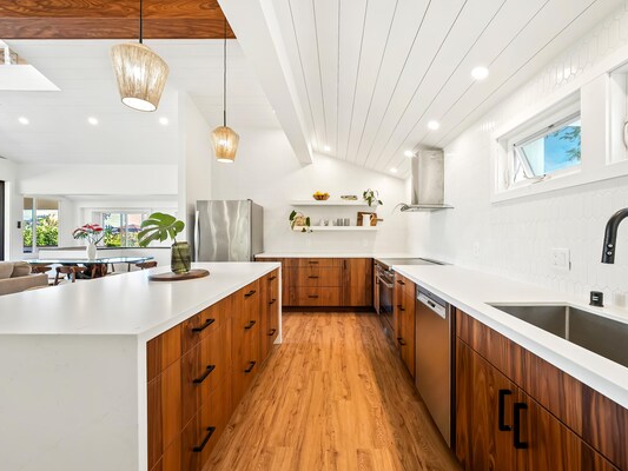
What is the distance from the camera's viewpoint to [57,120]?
17.4ft

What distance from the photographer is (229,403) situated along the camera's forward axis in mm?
1699

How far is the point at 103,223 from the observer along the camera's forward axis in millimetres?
8330

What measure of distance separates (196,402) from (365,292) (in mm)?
3500

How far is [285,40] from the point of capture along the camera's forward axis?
2.08m

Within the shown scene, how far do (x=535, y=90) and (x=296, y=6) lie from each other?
1491 millimetres

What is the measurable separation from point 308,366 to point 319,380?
0.27 metres

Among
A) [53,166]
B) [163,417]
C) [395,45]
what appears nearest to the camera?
[163,417]

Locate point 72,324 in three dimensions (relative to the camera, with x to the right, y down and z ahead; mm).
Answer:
(-779, 287, 957)

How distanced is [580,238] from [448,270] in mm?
1123

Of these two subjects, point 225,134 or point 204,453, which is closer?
point 204,453

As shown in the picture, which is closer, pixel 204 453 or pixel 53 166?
pixel 204 453

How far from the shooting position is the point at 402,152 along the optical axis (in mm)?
3767

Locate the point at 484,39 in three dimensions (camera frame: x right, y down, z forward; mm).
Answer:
(891, -1023, 1563)

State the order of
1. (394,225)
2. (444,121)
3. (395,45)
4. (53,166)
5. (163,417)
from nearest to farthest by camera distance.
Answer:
(163,417) < (395,45) < (444,121) < (394,225) < (53,166)

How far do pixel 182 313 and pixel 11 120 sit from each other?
6869 mm

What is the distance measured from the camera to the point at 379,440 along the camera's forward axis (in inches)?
67.1

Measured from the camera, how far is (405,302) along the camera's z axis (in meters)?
2.42

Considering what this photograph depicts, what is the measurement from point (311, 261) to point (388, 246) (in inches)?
59.2

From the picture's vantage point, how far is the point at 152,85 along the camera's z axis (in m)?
1.60

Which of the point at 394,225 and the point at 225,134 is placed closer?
the point at 225,134

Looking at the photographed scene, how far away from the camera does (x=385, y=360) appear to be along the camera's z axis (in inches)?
109

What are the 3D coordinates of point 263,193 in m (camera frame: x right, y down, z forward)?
(-0.89, -0.74, 5.25)
